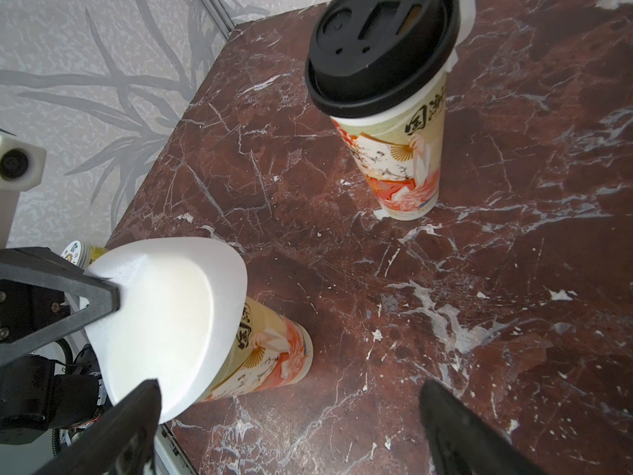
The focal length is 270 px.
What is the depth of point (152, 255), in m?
0.172
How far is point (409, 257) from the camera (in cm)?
27.3
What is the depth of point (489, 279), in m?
0.233
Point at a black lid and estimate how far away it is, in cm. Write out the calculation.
Location: (381, 46)
Edge pixels: (307, 58), (446, 58)
Size in the image = 446 - 307 = 139 px
True size: about 7.7 cm
Depth = focal length * true size / size in the image = 270 * 7.7 / 139 = 15.0 cm
